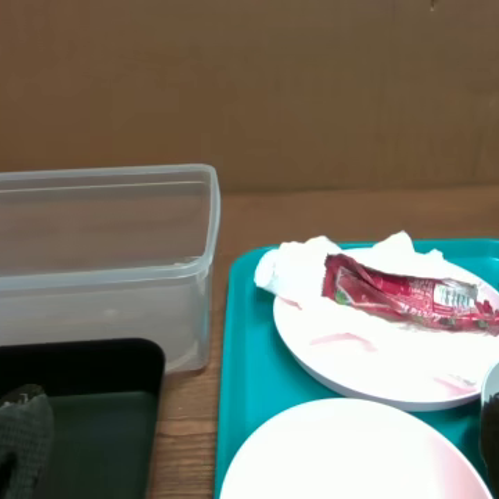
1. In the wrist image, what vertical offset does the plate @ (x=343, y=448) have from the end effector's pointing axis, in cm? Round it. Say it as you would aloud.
down: twelve centimetres
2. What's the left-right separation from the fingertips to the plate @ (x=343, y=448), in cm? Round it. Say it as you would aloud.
right: four centimetres
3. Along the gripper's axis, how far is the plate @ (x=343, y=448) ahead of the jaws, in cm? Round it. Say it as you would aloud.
nine centimetres
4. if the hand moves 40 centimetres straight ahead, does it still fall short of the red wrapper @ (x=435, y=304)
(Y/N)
N
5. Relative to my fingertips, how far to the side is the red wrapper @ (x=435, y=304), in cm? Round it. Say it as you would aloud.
right: thirteen centimetres
